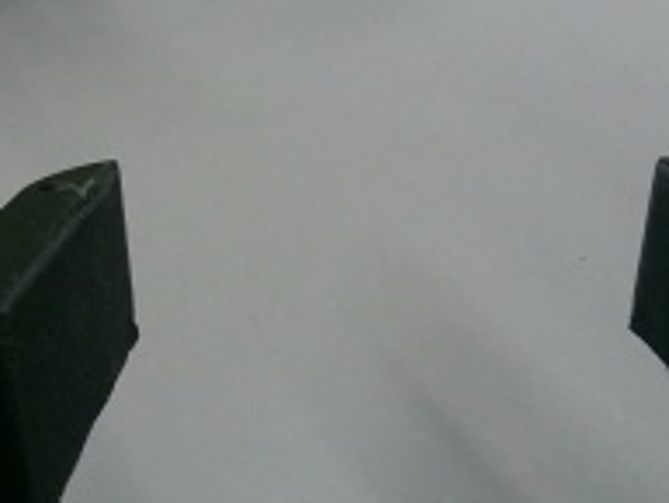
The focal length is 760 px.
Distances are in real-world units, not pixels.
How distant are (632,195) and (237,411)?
4.39 inches

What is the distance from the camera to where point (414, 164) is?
0.212 meters

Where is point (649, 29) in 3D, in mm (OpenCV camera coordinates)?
(96, -68, 227)

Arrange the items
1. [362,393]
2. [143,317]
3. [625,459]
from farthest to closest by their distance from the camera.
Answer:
[143,317], [362,393], [625,459]

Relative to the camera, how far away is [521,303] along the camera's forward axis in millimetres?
178

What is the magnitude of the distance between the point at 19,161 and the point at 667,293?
21.3cm

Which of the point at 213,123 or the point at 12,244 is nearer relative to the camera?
the point at 12,244

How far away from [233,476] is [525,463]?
0.205 feet

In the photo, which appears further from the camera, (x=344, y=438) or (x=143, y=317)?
(x=143, y=317)

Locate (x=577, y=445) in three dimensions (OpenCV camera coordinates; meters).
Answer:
(0.050, 0.040, 0.156)

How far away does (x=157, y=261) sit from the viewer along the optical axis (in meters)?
0.209

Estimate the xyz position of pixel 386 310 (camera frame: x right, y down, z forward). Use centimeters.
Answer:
(1.3, 1.4, 18.5)

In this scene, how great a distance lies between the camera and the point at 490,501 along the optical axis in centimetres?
15.2

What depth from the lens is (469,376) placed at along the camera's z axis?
17.0 cm

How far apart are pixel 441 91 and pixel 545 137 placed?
0.120ft

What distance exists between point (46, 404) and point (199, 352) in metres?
0.112

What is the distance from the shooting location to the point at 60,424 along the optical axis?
8.1 cm

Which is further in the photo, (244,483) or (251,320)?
(251,320)

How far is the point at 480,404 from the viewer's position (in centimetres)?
16.5

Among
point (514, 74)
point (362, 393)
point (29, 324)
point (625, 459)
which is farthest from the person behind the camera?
point (514, 74)

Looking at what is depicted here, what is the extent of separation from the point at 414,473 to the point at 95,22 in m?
0.219

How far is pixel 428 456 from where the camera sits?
161mm

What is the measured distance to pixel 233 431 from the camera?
0.569 feet
